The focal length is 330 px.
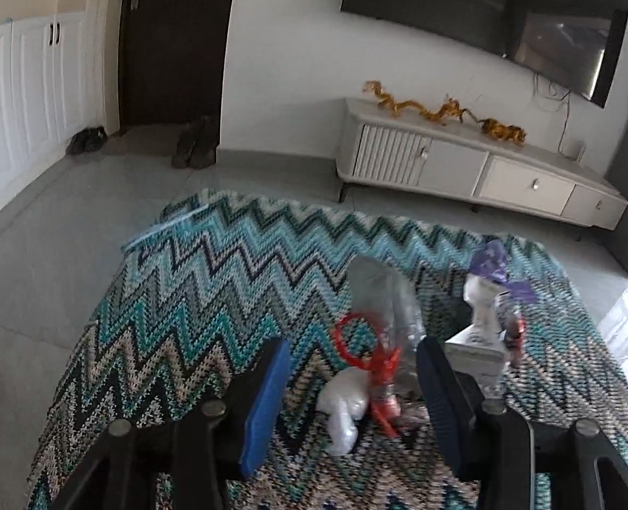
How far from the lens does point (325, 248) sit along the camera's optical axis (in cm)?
38.6

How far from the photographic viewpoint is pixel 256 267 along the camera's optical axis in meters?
0.343

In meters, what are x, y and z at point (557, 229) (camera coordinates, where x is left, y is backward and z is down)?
(-1.467, -1.600, -0.163)

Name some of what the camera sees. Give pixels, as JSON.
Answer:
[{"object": "clear wrapper", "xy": [385, 297]}]

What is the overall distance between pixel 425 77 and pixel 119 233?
1.465 meters

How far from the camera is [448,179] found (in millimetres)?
1342

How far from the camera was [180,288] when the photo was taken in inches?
11.93

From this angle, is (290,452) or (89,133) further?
(89,133)

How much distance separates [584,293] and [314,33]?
170.6cm

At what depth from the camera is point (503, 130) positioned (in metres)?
1.321

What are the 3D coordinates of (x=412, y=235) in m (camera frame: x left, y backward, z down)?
(-0.130, -0.425, -0.026)

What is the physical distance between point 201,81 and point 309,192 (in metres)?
1.180

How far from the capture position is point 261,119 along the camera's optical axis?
1.473 m

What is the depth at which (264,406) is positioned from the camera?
8.4cm

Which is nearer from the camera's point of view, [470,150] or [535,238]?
[470,150]

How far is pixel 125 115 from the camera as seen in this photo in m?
1.981

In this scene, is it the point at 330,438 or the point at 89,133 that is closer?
the point at 330,438

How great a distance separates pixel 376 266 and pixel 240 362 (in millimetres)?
132
